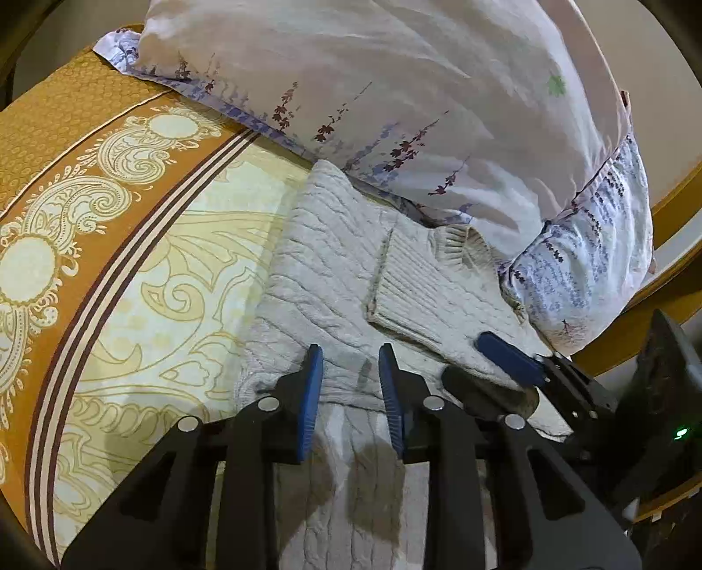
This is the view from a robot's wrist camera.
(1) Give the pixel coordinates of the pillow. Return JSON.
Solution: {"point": [395, 110]}
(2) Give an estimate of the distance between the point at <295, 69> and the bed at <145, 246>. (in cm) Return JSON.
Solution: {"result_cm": 15.0}
